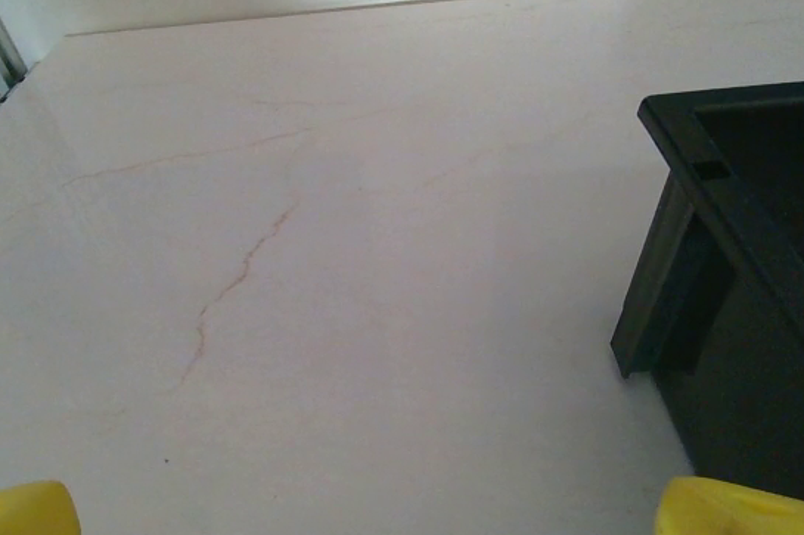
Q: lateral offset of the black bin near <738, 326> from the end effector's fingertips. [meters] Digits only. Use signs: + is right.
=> 0.08
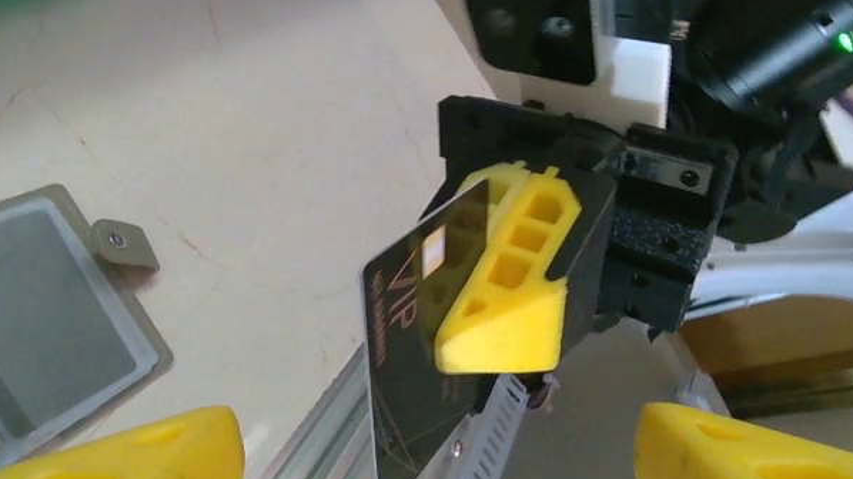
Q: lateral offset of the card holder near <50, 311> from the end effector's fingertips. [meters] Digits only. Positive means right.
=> -0.17
